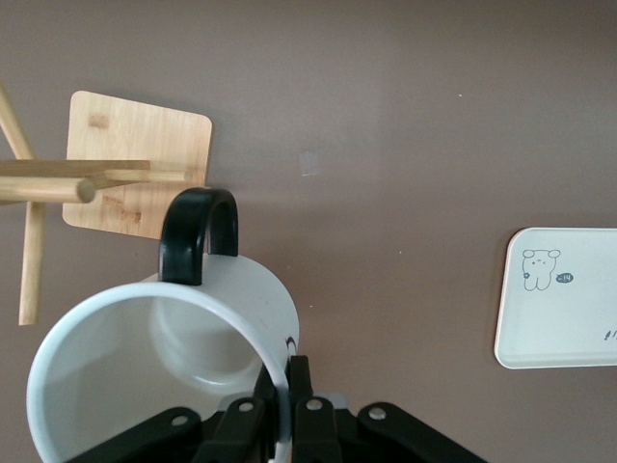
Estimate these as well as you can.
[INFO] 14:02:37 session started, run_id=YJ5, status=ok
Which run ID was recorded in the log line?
YJ5

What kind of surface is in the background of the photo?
A plain brownish-grey surface

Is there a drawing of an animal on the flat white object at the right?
Yes, there is a small outline drawing of a bear-like animal on it.

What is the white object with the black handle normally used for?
It is normally used for holding drinks.

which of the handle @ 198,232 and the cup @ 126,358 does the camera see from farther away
the cup

